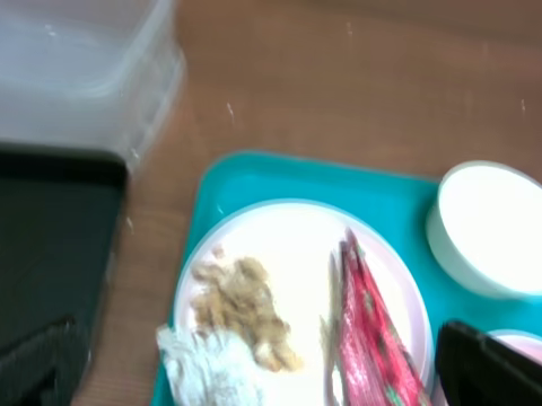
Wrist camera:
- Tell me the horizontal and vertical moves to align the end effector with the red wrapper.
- 7.5 cm to the right, 12.8 cm down
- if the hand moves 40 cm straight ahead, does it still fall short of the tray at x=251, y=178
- nope
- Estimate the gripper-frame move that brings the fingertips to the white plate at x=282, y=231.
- 1.7 cm to the right, 8.8 cm down, 20.2 cm forward
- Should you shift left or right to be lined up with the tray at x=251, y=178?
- left
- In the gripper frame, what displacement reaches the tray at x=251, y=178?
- 1.1 cm to the left, 5.9 cm down, 25.2 cm forward
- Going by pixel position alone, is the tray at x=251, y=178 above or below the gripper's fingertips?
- above
